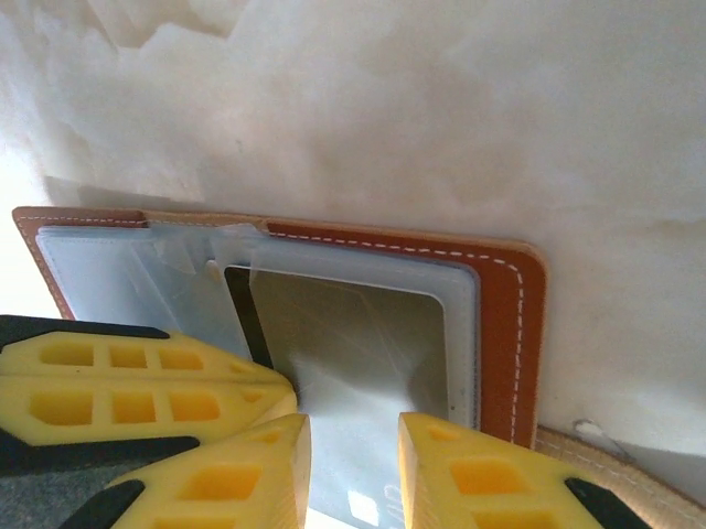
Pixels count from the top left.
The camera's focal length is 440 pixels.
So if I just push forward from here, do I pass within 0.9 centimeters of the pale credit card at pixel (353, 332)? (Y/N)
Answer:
N.
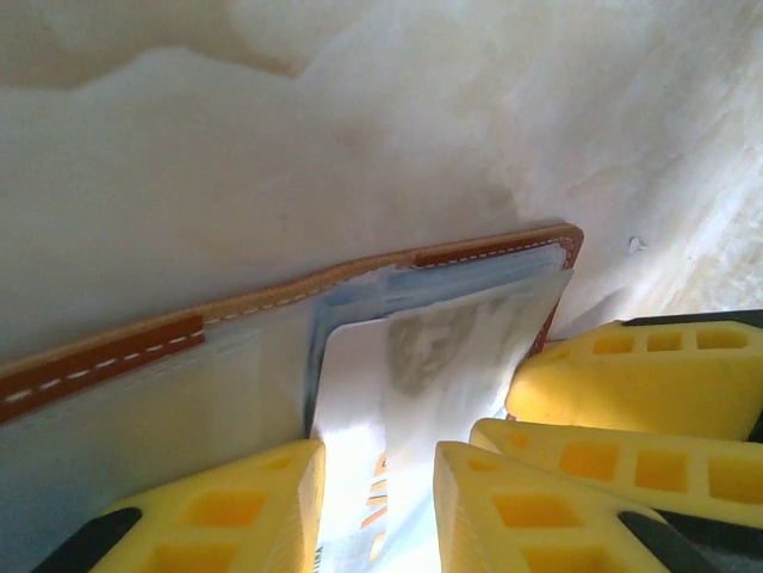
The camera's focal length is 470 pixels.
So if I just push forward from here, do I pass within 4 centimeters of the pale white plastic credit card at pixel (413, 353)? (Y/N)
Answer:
Y.
